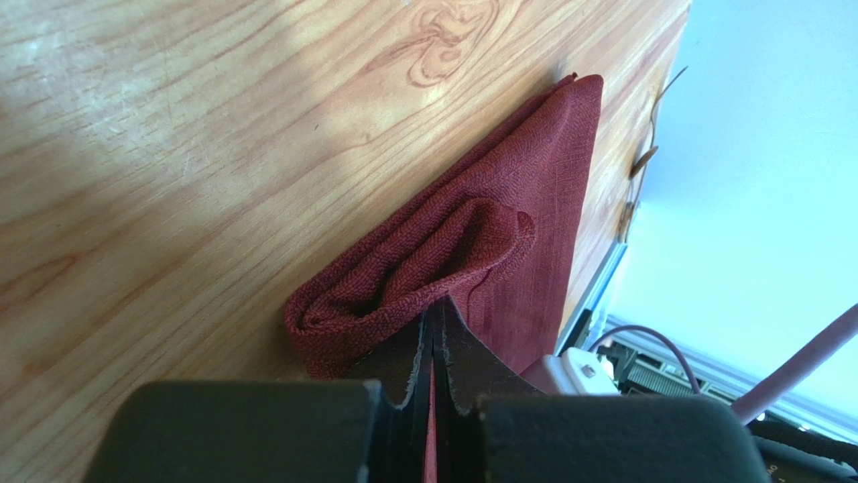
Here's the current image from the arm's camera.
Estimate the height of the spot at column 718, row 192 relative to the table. ~3.5 in
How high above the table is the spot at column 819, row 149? ~6.4 in
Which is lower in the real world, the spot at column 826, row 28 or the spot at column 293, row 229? the spot at column 293, row 229
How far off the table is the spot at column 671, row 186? ~1.3 in
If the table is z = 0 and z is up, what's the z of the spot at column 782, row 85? ~4.0 in
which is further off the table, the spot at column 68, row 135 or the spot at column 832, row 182 the spot at column 832, row 182
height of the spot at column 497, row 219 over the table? ~0.7 in
